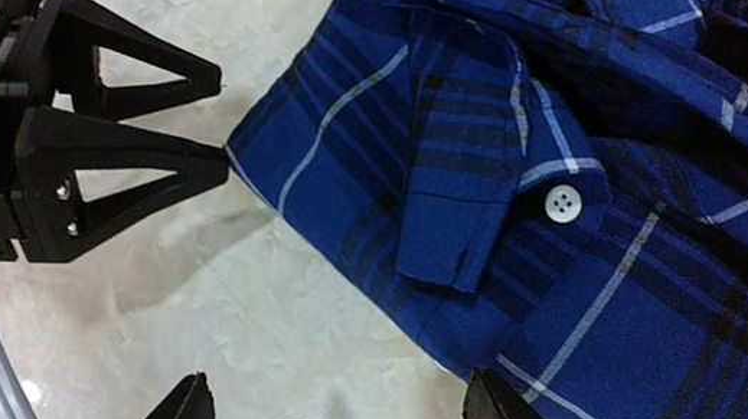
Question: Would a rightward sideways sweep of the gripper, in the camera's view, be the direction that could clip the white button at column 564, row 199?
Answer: yes

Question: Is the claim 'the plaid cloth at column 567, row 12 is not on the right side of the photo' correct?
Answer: no

